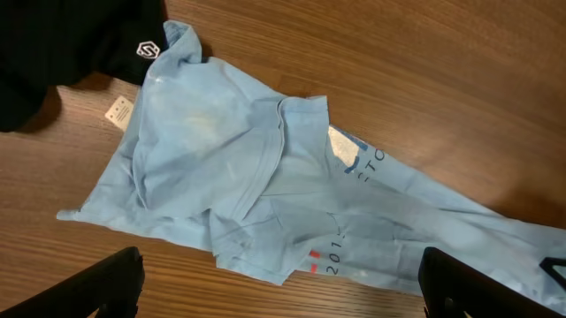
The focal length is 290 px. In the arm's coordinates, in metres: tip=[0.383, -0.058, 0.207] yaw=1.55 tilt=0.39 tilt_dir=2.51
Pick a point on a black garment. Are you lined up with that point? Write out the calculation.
Black garment: pixel (69, 38)
Going straight down, the gripper lands at: (236, 166)
Offset right in the image: about -0.131 m
Offset up in the image: about 0.109 m
Image right, in the arm's axes = (cos(yaw), sin(yaw)) = (cos(1.55), sin(1.55)) = (0.021, 1.000)
Image up, in the arm's axes = (-sin(yaw), cos(yaw)) = (-1.000, 0.021)
Move = offset right * image right + offset up * image up = -0.131 * (0.021, 1.000) + 0.109 * (-1.000, 0.021) = (-0.112, -0.129) m
Target = tip + move = (0.383, -0.058) + (-0.112, -0.129) = (0.271, -0.187) m
Length of the move = sqrt((-0.112)^2 + (-0.129)^2) = 0.171 m
Lined up (within 0.02 m)? 0.171 >= 0.02, so no
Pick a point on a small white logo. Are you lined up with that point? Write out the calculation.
Small white logo: pixel (148, 51)
Going straight down, the gripper lands at: (236, 166)
Offset right in the image: about -0.077 m
Offset up in the image: about 0.106 m
Image right, in the arm's axes = (cos(yaw), sin(yaw)) = (cos(1.55), sin(1.55)) = (0.021, 1.000)
Image up, in the arm's axes = (-sin(yaw), cos(yaw)) = (-1.000, 0.021)
Move = offset right * image right + offset up * image up = -0.077 * (0.021, 1.000) + 0.106 * (-1.000, 0.021) = (-0.108, -0.075) m
Target = tip + move = (0.383, -0.058) + (-0.108, -0.075) = (0.275, -0.133) m
Length of the move = sqrt((-0.108)^2 + (-0.075)^2) = 0.131 m
Lined up (within 0.02 m)? 0.131 >= 0.02, so no
